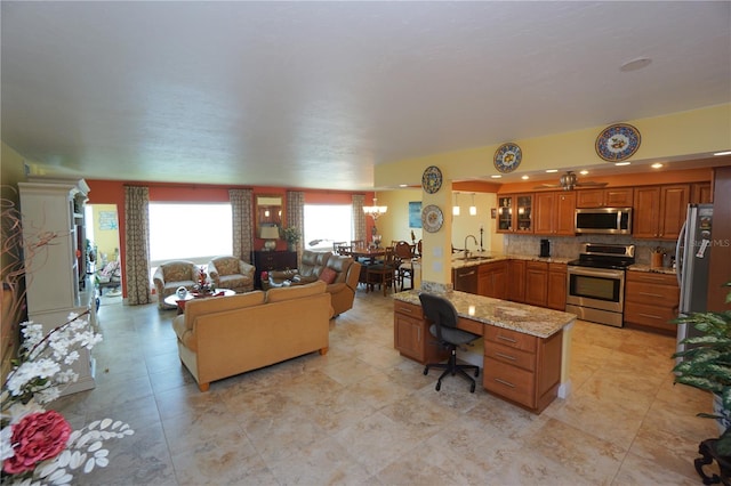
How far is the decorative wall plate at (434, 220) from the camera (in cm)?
416.0
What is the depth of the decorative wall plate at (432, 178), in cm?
412.5
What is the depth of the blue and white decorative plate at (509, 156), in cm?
340.8
